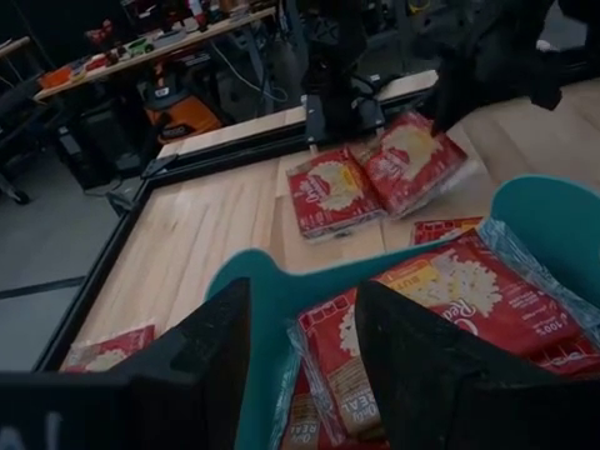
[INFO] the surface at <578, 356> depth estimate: 249 millimeters
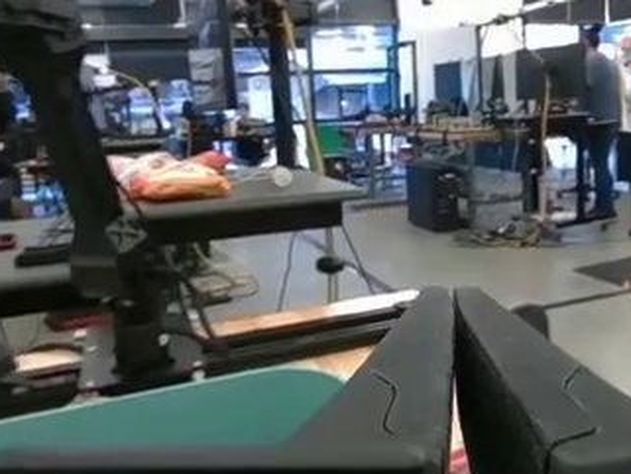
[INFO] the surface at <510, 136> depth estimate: 4585 millimeters
